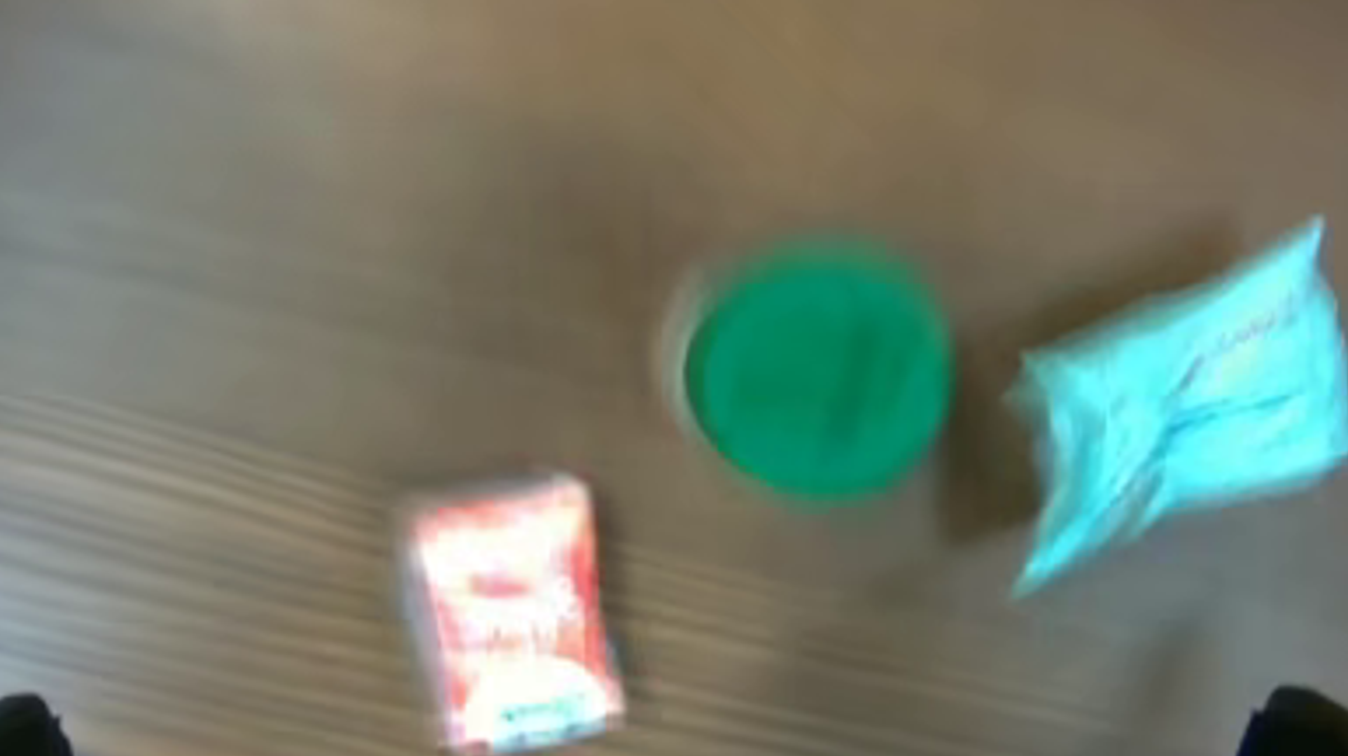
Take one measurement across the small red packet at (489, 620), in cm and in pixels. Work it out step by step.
True size ≈ 5.3 cm
Opposite edges: (413, 633), (599, 602)
Size in the image = √((599 − 413)² + (633 − 602)²) = 189 px
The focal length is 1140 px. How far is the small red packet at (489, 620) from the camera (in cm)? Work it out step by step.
Distance = focal length × true size / size in the image = 1140 × 5.3 / 189 = 32.0 cm
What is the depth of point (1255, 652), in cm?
38.9
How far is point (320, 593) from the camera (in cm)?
34.3
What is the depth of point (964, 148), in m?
0.36
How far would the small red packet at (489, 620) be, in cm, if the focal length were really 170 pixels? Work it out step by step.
Distance = focal length × true size / size in the image = 170 × 5.3 / 189 = 4.8 cm
